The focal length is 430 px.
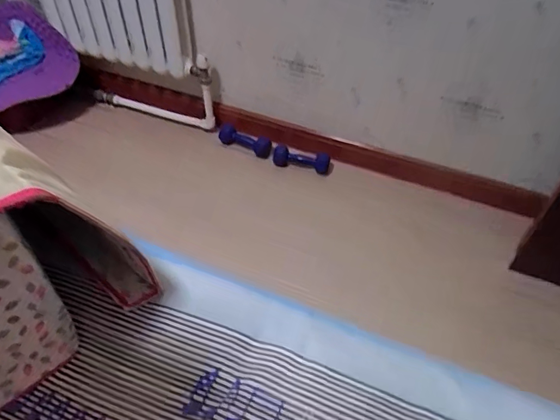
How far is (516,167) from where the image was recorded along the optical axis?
1.539m

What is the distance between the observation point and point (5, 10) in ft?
5.647

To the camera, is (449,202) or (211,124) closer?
(449,202)

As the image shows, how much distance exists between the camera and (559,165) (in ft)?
4.959

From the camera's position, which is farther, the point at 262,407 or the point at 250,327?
the point at 250,327

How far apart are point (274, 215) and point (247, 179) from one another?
18.1 centimetres

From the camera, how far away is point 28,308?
384 millimetres

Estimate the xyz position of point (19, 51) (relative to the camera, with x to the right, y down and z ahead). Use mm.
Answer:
(-1029, -626, 1699)

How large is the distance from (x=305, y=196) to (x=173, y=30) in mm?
720

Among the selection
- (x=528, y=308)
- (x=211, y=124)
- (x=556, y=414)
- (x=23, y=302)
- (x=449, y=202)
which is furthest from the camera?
(x=211, y=124)

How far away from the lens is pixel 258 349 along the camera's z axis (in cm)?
46.7

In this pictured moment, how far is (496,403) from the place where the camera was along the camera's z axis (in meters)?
0.423

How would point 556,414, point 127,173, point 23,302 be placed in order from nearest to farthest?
point 23,302 → point 556,414 → point 127,173

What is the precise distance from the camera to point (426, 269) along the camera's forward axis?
1.458 meters

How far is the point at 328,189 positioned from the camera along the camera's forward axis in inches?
62.10

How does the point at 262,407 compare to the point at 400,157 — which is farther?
the point at 400,157

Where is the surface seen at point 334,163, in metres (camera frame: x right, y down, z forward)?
(0.208, -0.176, 1.617)

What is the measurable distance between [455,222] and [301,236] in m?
0.552

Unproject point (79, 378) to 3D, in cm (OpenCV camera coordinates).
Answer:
(-21.5, 18.1, 46.0)

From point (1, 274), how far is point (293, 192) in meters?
1.303

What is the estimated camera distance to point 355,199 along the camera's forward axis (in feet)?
5.019

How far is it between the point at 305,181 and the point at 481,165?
0.634 meters

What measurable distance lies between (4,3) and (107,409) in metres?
1.876
